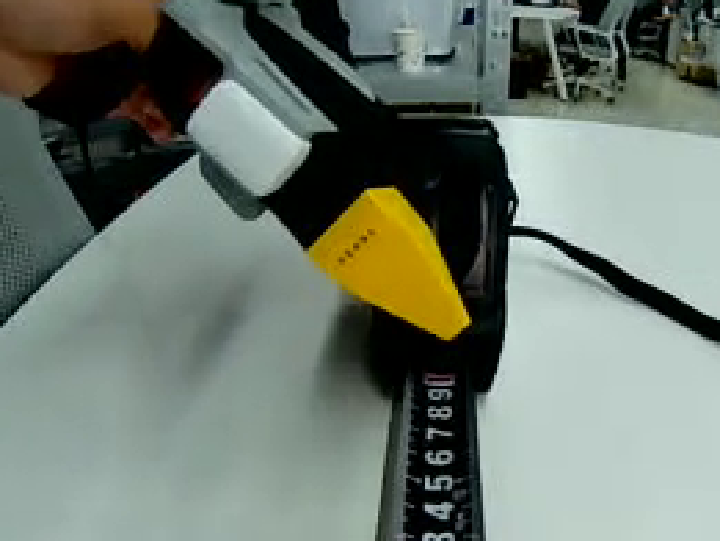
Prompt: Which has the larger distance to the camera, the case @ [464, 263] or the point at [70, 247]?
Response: The point at [70, 247] is deeper.

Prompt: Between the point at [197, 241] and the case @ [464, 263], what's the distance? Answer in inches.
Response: 8.2 in or so.

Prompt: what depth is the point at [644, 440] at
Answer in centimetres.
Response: Its depth is about 17.7 cm.

